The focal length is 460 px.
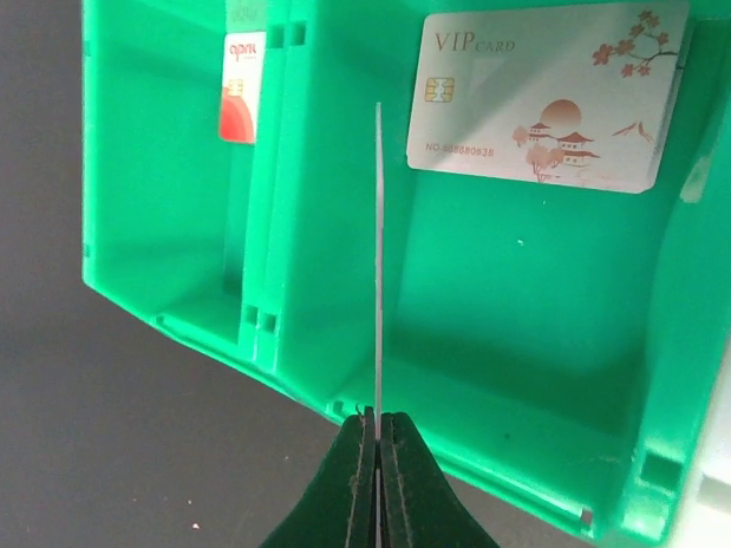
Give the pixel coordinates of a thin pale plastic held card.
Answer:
(379, 262)

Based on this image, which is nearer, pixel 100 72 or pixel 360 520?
pixel 360 520

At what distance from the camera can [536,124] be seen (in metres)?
0.160

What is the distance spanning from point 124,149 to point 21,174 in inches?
11.46

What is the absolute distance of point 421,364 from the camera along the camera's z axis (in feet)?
0.685

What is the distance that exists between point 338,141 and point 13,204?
0.436 metres

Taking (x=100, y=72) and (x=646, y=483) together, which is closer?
(x=646, y=483)

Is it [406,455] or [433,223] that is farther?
[433,223]

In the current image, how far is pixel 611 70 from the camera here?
0.476ft

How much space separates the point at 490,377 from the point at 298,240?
0.331ft

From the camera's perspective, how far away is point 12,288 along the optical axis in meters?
0.462

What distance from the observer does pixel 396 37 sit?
0.544 ft

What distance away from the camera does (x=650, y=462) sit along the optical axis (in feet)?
0.332

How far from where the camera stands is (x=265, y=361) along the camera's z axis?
15.6cm

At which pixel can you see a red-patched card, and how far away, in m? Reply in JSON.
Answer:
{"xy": [242, 87], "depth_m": 0.237}

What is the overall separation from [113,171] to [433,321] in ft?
0.536

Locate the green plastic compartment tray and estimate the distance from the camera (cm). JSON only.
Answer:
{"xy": [170, 227], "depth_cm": 24.4}

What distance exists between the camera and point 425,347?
206 mm

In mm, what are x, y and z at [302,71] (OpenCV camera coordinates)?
(-18, -60, 136)

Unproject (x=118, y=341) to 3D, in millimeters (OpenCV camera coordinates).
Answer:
(-193, 53, 358)

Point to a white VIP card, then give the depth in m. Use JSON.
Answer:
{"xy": [547, 97], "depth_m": 0.157}
